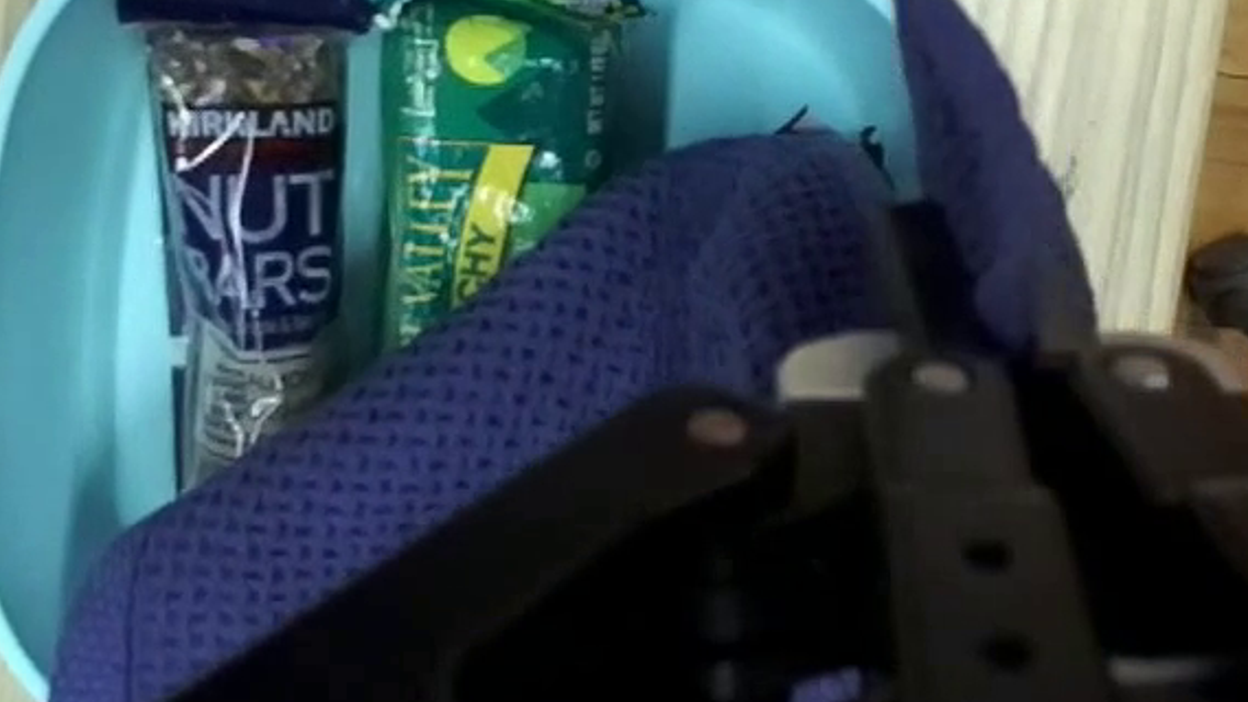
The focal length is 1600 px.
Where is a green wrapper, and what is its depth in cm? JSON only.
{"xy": [494, 42], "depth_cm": 28.7}
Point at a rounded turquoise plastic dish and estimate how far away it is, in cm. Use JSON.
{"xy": [766, 42], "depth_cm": 31.7}
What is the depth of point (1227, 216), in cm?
110.1
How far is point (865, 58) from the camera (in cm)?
30.6
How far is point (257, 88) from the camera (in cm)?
28.2
